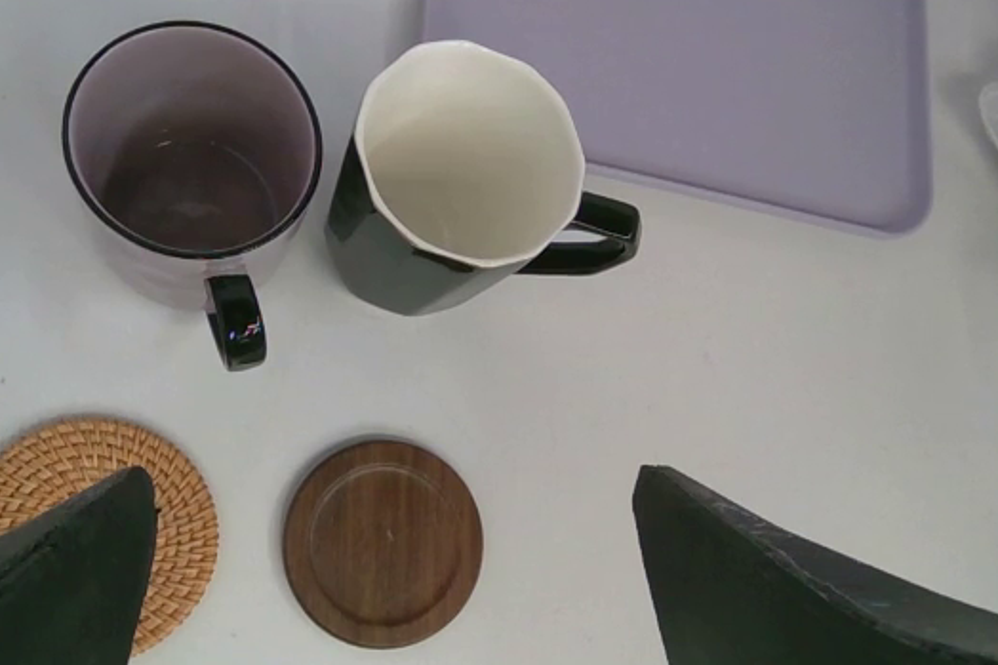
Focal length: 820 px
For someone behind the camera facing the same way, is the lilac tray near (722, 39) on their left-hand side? no
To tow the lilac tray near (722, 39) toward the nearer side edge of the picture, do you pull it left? no
